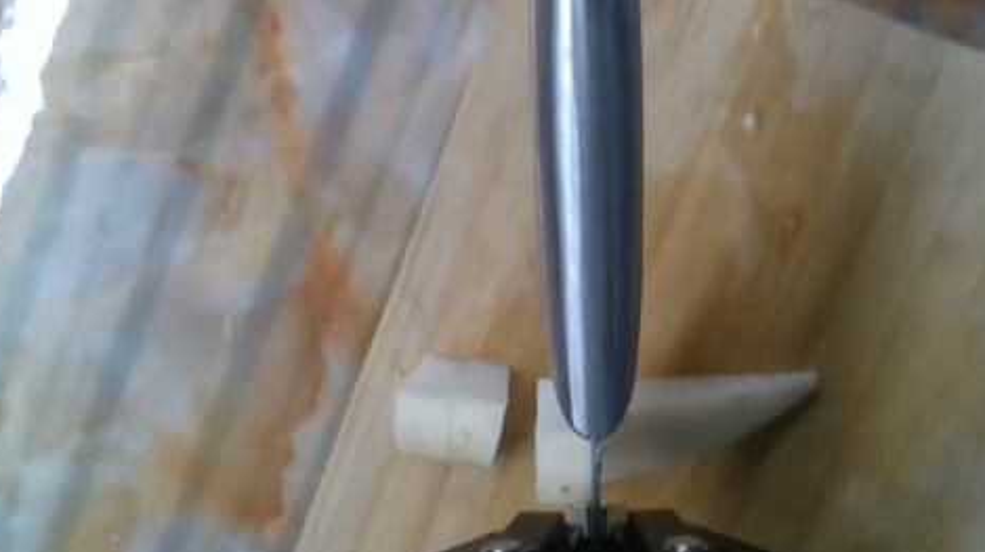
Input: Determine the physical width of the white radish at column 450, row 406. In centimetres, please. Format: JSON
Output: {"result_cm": 3}
